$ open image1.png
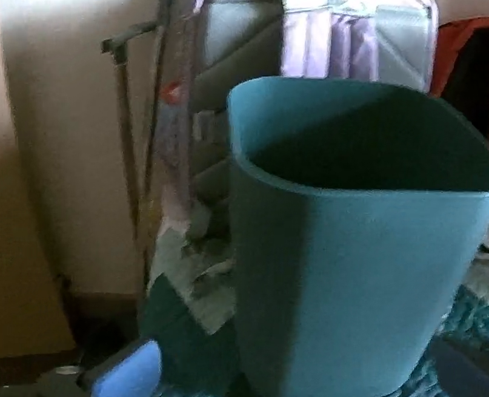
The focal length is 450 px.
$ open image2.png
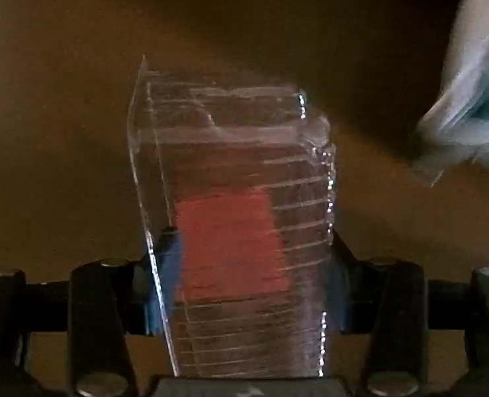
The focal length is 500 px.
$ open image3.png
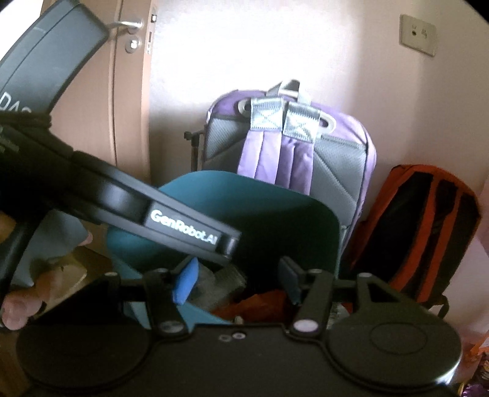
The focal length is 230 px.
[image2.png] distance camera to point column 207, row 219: 13 centimeters
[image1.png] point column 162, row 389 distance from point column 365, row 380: 22 centimeters
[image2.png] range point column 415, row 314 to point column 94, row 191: 39 centimeters
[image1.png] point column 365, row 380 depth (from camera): 42 centimeters
